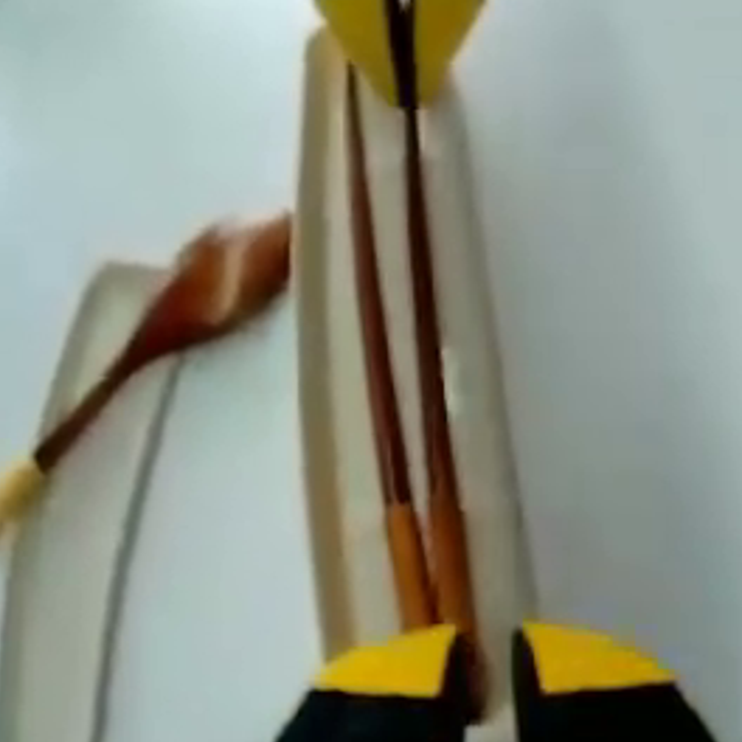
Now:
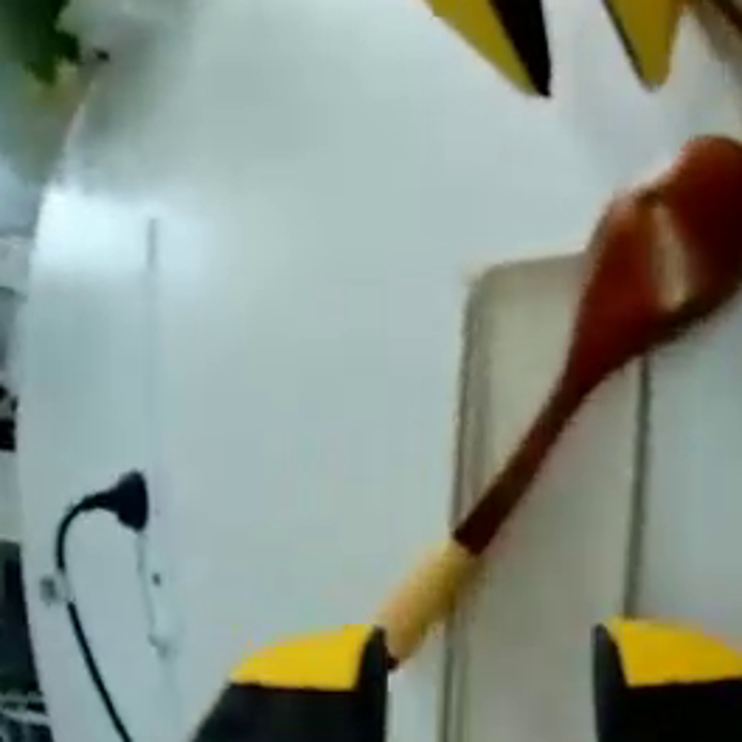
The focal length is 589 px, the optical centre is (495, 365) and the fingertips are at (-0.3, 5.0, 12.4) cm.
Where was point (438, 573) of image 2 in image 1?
[16, 479]
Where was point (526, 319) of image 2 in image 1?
[122, 308]
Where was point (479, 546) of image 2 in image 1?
[46, 467]
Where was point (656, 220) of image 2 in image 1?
[228, 258]
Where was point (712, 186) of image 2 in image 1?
[263, 245]
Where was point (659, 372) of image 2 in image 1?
[185, 367]
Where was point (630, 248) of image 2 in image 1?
[198, 274]
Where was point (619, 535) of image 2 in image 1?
[130, 481]
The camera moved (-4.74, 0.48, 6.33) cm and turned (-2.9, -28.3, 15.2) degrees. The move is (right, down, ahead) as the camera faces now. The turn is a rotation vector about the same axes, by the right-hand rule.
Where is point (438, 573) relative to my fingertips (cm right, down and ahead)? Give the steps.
In image 1: (16, 479)
Lens distortion: too large to triangulate
Depth ≈ 16.0 cm
Right of the camera ≈ -1.6 cm
Down from the camera ≈ 5.9 cm
Offset = (right, down, depth) - fingertips = (-1.6, 5.9, 16.0) - (-0.3, 5.0, 12.4) = (-1.3, 0.9, 3.6) cm
Would the fingertips close on that exact spot? no
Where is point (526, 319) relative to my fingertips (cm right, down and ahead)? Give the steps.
In image 1: (122, 308)
Lens distortion: too large to triangulate
Depth ≈ 17.0 cm
Right of the camera = (x - centre x) · depth / focal length = (526 - 495) · 17.0 / 589 = 0.9 cm
Down from the camera = (y - centre y) · depth / focal length = (319 - 365) · 17.0 / 589 = -1.3 cm
Offset = (right, down, depth) - fingertips = (0.9, -1.3, 17.0) - (-0.3, 5.0, 12.4) = (1.2, -6.3, 4.6) cm
Would the fingertips close on that exact spot? no
